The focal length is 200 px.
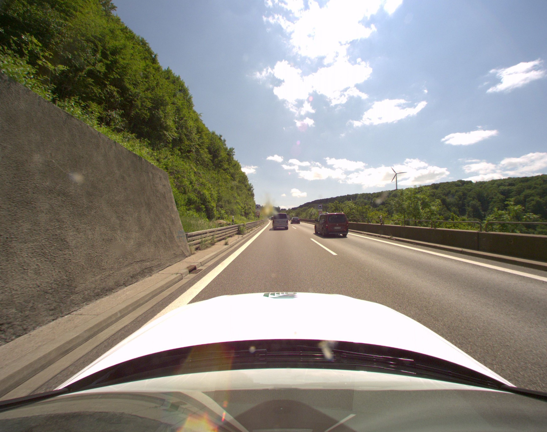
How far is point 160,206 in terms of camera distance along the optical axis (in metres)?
6.37

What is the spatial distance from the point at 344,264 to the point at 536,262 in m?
5.22

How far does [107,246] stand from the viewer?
4004 millimetres

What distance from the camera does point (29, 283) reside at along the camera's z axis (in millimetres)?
2672

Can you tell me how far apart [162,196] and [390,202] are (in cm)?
2605

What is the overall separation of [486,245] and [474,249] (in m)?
0.49

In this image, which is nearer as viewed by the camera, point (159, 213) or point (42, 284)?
point (42, 284)

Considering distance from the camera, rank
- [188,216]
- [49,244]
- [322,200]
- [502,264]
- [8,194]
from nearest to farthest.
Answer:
[8,194] → [49,244] → [502,264] → [188,216] → [322,200]

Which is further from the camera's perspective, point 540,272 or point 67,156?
point 540,272

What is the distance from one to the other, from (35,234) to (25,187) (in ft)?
2.25

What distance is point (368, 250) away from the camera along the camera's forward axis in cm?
916

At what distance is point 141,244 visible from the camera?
197 inches

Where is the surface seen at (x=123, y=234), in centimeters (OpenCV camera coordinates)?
(-342, 42, 456)

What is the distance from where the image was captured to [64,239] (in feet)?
10.7

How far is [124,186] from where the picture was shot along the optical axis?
4988mm

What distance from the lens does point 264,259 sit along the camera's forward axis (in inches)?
280

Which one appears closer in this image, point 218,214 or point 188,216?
point 188,216

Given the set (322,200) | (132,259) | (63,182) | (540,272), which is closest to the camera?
(63,182)

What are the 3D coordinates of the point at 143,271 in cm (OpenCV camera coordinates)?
(-314, 131, 481)

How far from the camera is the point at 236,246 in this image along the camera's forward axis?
10623mm

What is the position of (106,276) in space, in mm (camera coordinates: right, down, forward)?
(-3180, 1142, 3812)

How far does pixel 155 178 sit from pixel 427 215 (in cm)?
2461

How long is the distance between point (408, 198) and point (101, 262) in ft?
80.3
